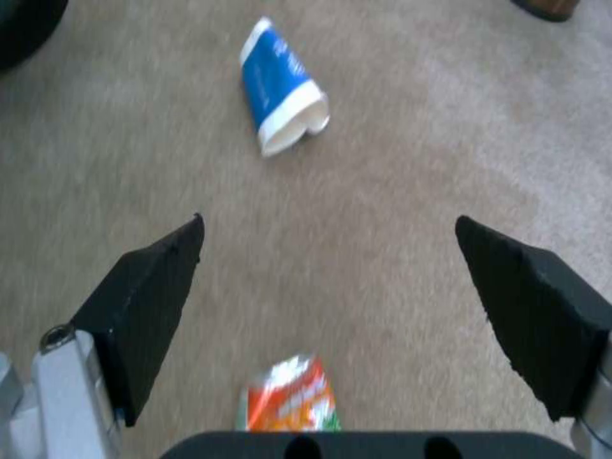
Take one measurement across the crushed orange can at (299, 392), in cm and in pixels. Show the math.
Real size ≈ 8.0 cm
Edge pixels: (241, 394), (333, 391)
Size in the image = √((333 − 241)² + (394 − 391)²) = 92 px
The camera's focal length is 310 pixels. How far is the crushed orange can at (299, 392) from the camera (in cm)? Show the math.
Distance = focal length × real size ÷ size in the image = 310 × 8.0 ÷ 92 = 27.0 cm
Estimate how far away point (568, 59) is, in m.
0.639
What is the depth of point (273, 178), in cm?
38.7
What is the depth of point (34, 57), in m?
0.391
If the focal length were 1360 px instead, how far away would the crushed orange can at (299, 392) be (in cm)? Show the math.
Distance = focal length × real size ÷ size in the image = 1360 × 8.0 ÷ 92 = 118.3 cm
